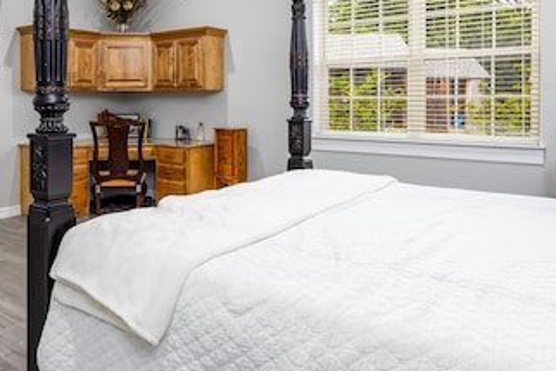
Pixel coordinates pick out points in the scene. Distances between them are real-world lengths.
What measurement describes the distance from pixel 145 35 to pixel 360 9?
234cm

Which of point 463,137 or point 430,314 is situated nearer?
point 430,314

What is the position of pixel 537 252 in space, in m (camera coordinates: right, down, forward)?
(0.78, 0.19, 1.78)

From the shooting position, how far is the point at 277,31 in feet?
16.1

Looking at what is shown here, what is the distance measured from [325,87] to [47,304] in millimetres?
3588

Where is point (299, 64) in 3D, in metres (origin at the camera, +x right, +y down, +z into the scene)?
(0.13, -0.83, 3.44)

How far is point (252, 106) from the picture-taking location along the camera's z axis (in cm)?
517

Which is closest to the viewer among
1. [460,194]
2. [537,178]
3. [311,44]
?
[460,194]

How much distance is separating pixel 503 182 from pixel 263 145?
82.3 inches

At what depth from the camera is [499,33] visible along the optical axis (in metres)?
4.05

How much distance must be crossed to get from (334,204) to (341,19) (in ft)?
9.51

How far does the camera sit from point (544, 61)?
152 inches

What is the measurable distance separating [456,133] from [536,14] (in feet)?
3.34

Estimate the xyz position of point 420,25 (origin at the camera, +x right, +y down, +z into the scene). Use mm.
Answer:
(1156, -1354, 4326)

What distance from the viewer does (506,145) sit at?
4069 millimetres

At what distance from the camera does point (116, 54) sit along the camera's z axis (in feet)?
17.5

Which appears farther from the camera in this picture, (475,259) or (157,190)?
(157,190)

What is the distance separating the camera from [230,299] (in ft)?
4.46

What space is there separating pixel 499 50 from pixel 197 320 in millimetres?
3539

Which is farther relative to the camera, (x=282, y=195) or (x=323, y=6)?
(x=323, y=6)

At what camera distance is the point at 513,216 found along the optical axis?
7.47ft

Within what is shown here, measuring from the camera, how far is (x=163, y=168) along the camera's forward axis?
5.22m

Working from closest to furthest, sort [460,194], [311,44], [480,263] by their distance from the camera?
[480,263], [460,194], [311,44]
